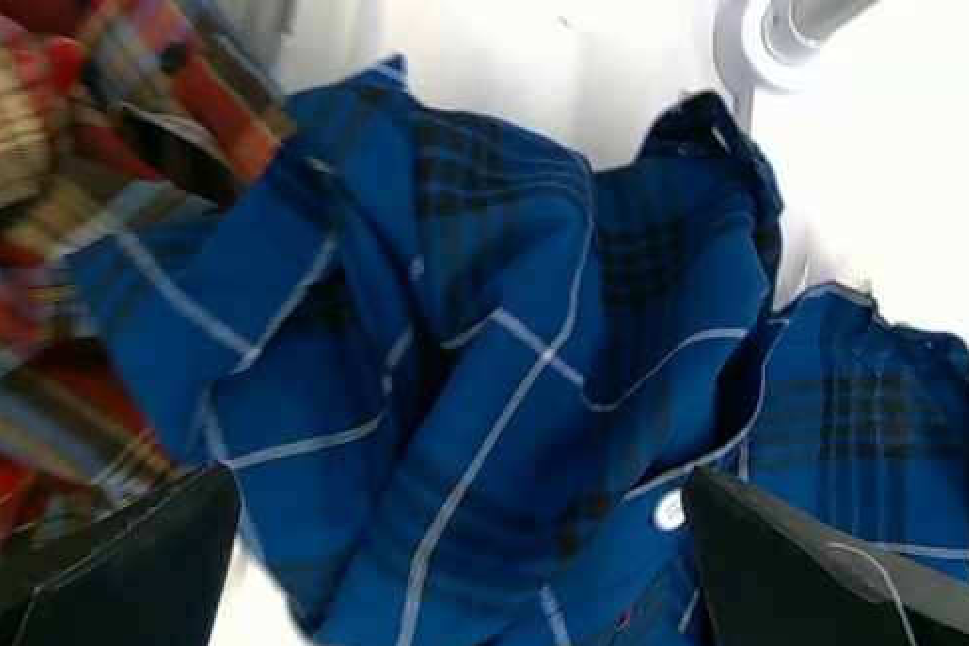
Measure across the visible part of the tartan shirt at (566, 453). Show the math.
Actual size ~ 23.0 cm
Edge pixels: (293, 610), (848, 291)
Size in the image = sqrt((848 - 293)**2 + (610 - 291)**2) = 640 px
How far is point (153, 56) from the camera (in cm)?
29.2
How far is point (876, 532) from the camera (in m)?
0.308
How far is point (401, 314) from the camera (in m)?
0.242
